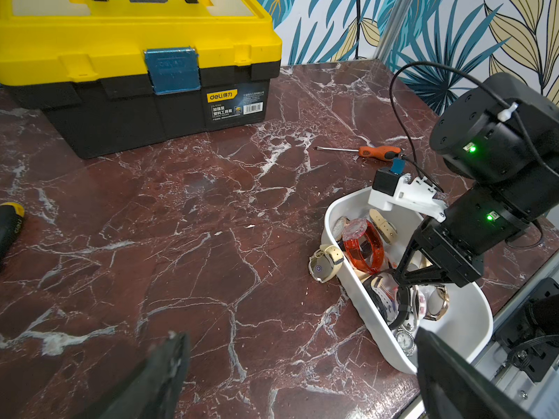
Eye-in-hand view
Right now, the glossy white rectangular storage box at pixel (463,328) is 0.357 metres from the gripper tips.
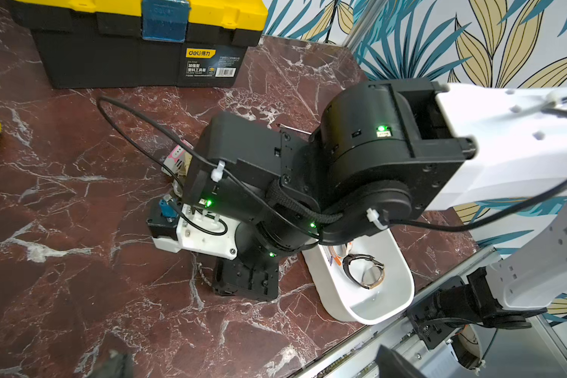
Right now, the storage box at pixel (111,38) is 0.447 metres from the gripper tips.
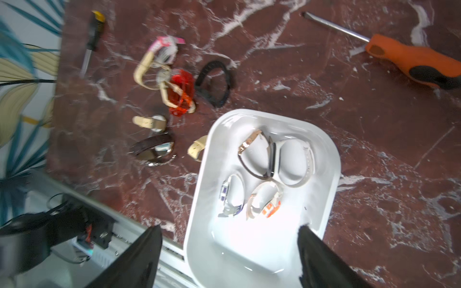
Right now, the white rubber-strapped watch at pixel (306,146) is 0.184 metres from the gripper tips.
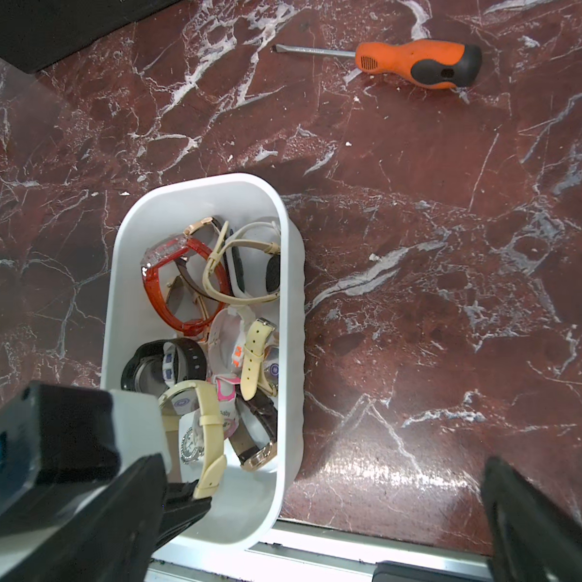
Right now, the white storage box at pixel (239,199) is 0.218 metres from the gripper tips.
